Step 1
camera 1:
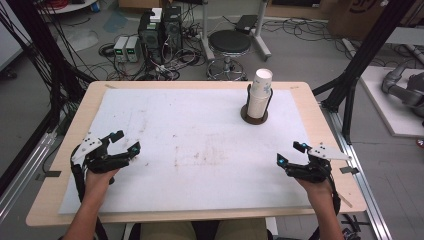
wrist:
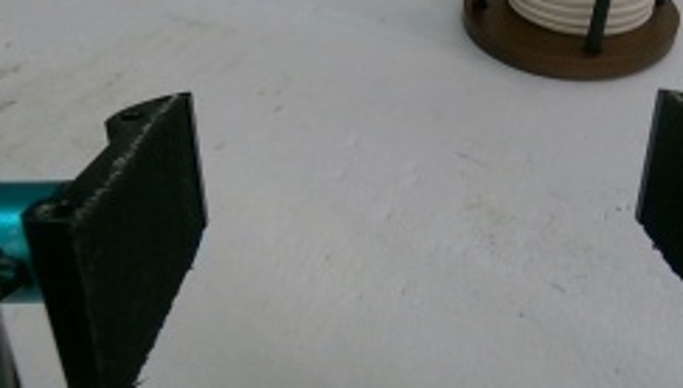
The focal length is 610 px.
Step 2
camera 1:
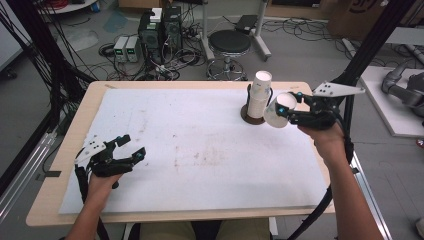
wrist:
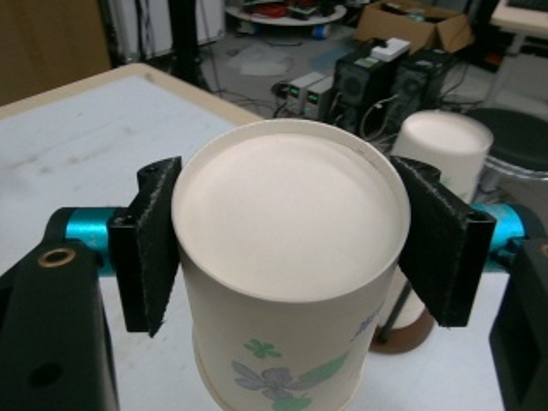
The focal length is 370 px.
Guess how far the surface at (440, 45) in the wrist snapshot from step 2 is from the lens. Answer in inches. 94.9 inches
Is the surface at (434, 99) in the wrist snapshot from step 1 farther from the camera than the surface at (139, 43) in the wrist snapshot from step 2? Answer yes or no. no
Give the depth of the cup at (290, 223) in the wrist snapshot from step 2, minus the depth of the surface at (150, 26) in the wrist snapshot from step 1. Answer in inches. -9.6 inches
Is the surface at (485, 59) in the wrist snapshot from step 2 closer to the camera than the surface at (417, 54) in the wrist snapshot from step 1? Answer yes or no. no
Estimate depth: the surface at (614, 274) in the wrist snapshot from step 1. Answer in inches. 7.7 inches
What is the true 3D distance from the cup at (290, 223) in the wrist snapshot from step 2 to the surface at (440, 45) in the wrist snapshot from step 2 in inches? 108.2 inches
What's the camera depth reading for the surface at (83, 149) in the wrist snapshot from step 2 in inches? 20.6 inches
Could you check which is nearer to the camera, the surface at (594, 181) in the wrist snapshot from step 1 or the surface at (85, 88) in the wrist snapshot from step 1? the surface at (594, 181) in the wrist snapshot from step 1
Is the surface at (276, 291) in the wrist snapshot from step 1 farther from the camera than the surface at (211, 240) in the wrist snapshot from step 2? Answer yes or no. yes
